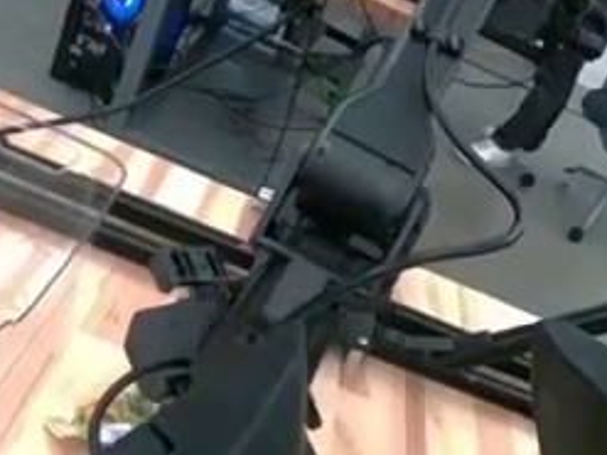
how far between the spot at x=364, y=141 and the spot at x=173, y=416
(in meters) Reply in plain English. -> Around 0.381 m.
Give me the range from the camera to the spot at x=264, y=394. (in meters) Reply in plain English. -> Depth: 0.082 m.
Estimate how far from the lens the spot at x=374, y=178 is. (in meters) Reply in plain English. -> Roughly 0.444 m.
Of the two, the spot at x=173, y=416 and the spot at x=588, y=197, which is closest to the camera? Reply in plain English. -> The spot at x=173, y=416 is closer to the camera.
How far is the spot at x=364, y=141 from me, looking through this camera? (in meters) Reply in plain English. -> I'd say 0.450 m.
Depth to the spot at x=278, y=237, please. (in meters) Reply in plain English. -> It's roughly 0.457 m from the lens.
